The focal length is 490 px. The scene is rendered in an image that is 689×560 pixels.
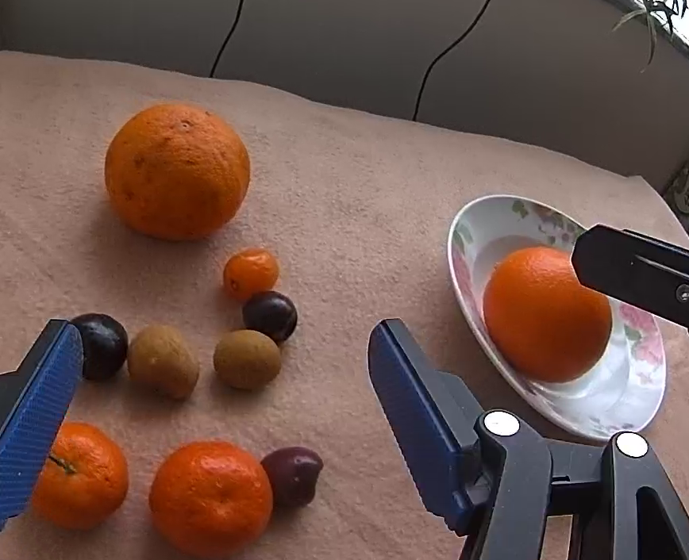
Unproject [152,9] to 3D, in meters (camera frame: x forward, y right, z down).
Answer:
(0.393, -0.178, -0.263)

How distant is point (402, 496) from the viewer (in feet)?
0.639

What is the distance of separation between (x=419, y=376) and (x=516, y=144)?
16.62 inches

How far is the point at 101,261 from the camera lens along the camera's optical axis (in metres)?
0.208

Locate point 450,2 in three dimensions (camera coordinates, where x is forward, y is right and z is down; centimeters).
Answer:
(46.0, 13.0, -28.9)

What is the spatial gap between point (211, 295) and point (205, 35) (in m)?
0.330

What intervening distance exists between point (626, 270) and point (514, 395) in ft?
0.464

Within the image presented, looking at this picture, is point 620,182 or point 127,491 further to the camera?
point 620,182

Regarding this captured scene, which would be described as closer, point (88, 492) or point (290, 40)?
point (88, 492)

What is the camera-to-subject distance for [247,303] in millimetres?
213

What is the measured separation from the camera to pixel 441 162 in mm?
381

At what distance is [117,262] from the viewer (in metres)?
0.213

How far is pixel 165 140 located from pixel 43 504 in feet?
0.530

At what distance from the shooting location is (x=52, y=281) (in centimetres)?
19.0

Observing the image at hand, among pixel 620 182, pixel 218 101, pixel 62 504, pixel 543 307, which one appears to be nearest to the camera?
pixel 62 504

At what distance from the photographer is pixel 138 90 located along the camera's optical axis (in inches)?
11.61

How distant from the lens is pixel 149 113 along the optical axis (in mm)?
212

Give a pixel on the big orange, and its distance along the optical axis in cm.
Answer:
(176, 170), 20.2 cm
